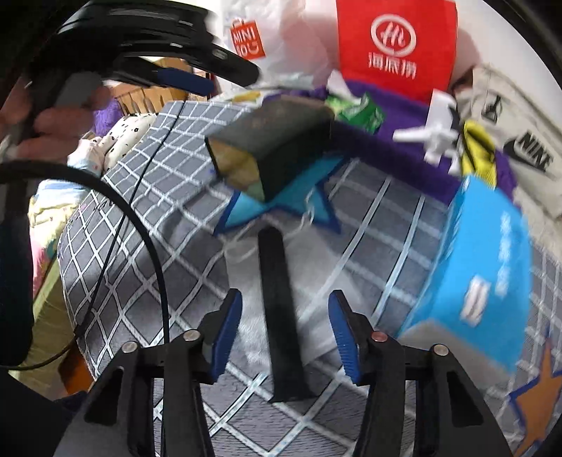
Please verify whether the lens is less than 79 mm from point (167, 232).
No.

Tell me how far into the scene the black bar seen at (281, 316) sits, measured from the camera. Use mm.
137

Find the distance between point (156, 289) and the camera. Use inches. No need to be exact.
6

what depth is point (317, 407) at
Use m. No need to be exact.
0.11

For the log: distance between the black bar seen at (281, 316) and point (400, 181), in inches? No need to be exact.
7

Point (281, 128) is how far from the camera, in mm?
173

